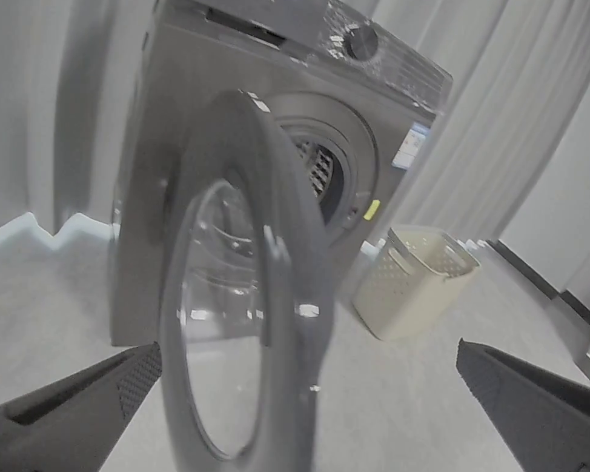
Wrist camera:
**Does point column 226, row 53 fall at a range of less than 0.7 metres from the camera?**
yes

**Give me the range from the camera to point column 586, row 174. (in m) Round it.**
1.79 metres

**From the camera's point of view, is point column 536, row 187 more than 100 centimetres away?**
yes

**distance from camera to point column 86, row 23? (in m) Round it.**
0.54 metres

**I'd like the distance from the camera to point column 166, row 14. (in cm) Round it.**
31 centimetres

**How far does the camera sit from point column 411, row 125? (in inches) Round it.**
24 inches

